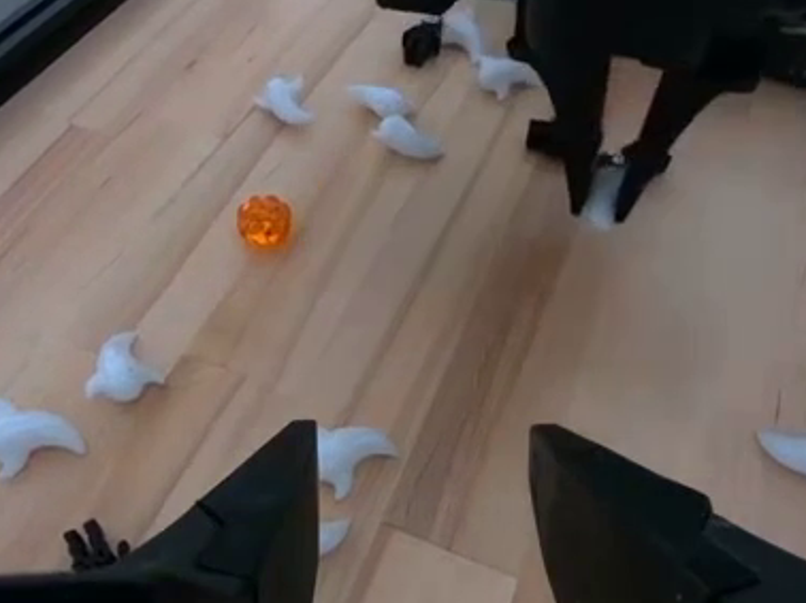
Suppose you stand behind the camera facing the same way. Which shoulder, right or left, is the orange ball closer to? left
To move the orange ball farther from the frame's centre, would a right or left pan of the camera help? right
